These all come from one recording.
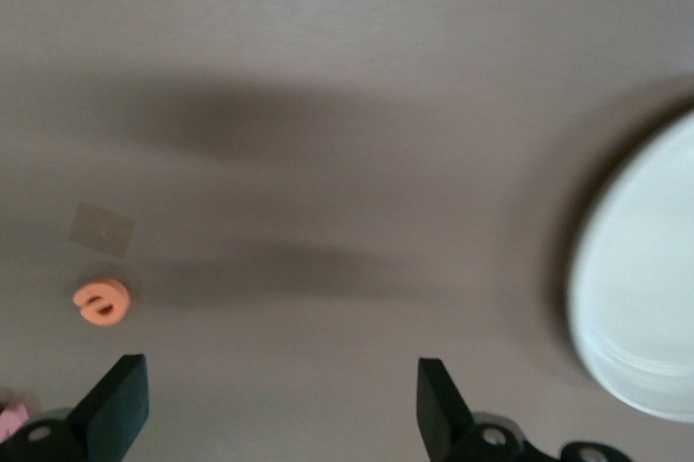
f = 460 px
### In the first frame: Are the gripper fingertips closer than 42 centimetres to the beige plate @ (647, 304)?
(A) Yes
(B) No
(A)

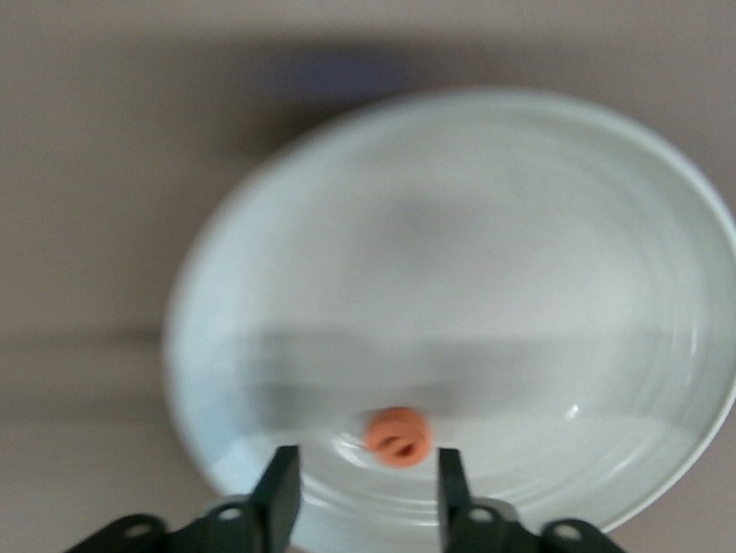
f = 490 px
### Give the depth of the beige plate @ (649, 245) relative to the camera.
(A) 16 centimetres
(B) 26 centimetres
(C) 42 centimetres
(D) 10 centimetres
(A)

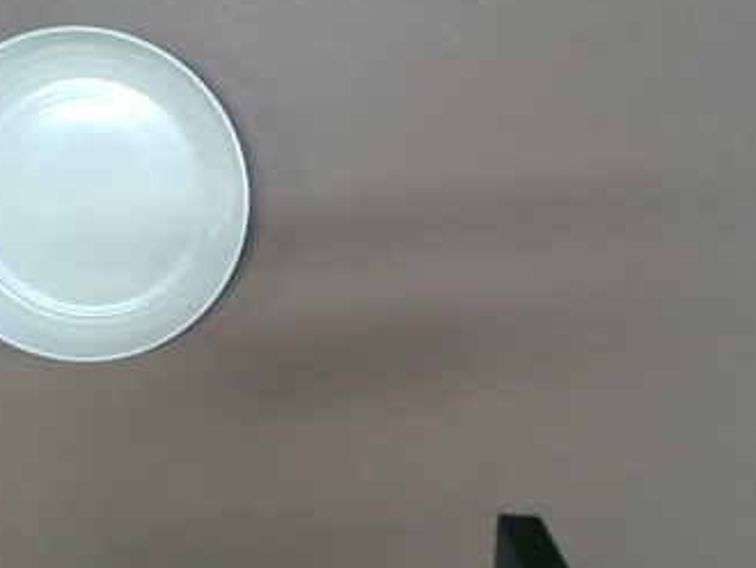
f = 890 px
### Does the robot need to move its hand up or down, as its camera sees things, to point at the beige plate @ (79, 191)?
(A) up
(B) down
(A)

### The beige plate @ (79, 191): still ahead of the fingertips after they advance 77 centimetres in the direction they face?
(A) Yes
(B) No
(B)

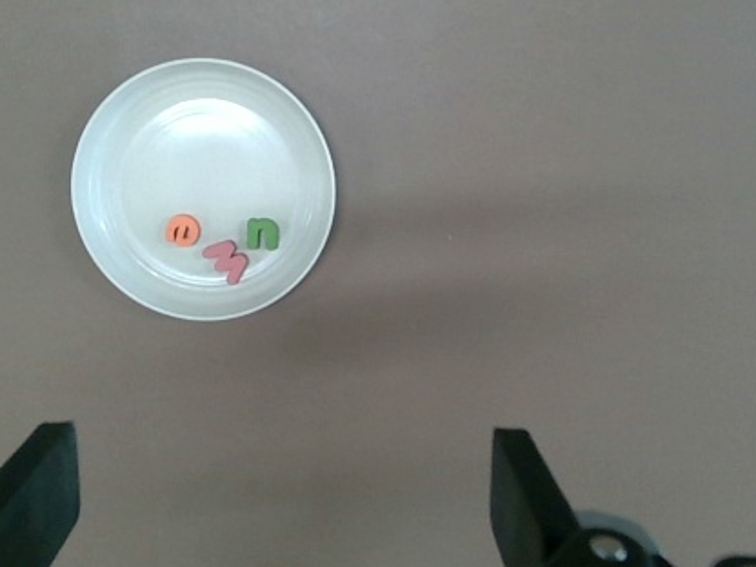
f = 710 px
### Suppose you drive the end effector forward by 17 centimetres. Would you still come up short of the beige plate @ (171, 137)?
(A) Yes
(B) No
(A)

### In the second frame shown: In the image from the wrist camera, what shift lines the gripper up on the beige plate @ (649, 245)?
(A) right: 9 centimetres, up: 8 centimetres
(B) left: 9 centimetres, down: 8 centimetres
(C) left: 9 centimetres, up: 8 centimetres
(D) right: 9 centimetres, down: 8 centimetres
(A)

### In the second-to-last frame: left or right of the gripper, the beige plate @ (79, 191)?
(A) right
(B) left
(B)

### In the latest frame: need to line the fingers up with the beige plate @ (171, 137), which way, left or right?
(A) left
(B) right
(A)

